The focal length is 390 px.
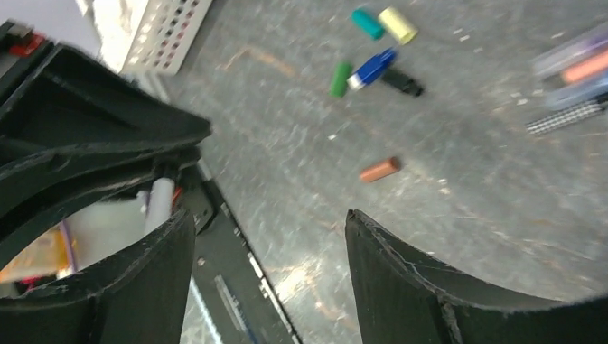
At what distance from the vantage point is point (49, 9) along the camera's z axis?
1.855 feet

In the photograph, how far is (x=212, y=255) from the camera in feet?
1.557

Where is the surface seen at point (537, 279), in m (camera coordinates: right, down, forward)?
(0.151, 0.070, 0.264)

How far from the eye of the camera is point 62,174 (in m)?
0.150

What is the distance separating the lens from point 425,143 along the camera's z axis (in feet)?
1.008

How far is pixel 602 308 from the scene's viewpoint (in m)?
0.039

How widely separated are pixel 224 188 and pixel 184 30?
0.199 meters

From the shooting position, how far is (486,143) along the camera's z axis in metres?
0.280

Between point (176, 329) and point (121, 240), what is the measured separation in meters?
0.590

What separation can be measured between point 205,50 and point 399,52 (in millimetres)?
259

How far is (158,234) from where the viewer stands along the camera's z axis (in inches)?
4.39

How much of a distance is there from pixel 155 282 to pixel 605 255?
10.26 inches

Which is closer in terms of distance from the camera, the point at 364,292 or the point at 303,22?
the point at 364,292

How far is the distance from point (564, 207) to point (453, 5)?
6.15 inches

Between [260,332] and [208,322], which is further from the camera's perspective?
[208,322]

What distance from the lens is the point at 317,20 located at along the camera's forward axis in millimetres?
367

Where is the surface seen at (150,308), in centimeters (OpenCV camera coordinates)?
(-3.7, 3.3, 9.1)

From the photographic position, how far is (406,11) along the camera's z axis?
1.028 feet

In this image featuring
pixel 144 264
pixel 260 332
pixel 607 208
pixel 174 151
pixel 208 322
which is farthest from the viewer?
pixel 208 322

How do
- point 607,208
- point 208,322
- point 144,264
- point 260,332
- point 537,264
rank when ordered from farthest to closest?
1. point 208,322
2. point 260,332
3. point 537,264
4. point 607,208
5. point 144,264

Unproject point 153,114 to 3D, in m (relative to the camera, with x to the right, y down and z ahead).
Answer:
(-0.076, -0.029, 0.190)

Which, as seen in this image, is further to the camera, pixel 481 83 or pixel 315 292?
pixel 315 292
